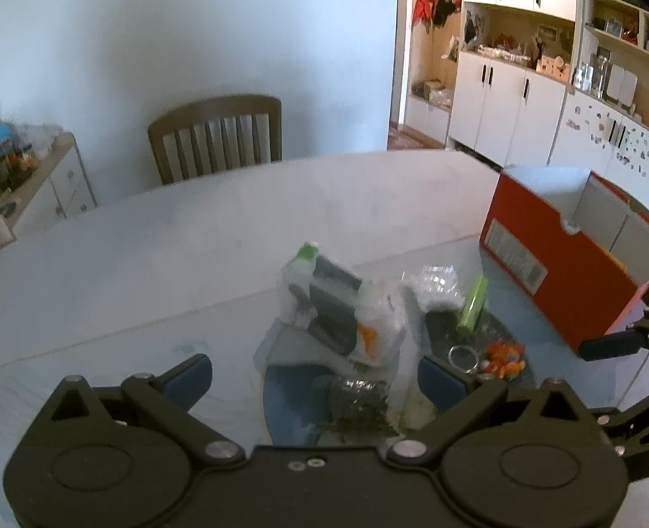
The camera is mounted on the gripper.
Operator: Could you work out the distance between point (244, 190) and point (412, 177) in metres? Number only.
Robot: 0.253
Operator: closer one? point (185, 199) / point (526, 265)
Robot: point (526, 265)
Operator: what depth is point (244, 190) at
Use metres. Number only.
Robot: 0.425
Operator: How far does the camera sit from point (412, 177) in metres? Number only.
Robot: 0.470
